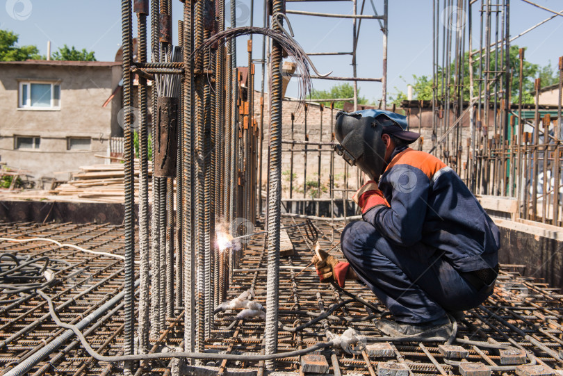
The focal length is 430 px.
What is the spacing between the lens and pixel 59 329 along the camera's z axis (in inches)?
108

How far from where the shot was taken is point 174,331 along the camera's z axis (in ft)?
8.47

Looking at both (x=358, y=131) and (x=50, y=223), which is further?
(x=50, y=223)

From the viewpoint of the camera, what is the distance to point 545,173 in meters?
4.93

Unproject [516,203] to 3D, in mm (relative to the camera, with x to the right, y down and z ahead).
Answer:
(3050, 207, 5582)

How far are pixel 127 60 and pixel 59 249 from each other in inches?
150

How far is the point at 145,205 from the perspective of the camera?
7.54 ft

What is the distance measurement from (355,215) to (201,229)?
21.8 feet

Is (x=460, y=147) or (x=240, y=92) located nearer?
(x=240, y=92)

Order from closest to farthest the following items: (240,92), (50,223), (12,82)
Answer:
(240,92) → (50,223) → (12,82)

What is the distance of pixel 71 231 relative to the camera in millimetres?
6539

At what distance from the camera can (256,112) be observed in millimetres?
18562

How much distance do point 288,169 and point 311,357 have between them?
17341mm

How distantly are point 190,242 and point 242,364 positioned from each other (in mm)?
694

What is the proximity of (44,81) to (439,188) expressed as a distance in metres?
22.2

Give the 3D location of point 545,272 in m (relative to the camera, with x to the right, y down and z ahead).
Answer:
(2.48, 0.79, 4.03)

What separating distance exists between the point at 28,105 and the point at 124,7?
22.1 metres

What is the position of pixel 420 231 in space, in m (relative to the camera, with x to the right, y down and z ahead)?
(0.75, 0.23, 2.31)

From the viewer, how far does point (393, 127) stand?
2.62 metres

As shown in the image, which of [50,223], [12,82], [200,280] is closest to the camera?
[200,280]

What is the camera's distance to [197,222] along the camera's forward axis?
8.10 feet

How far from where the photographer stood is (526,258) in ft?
14.4
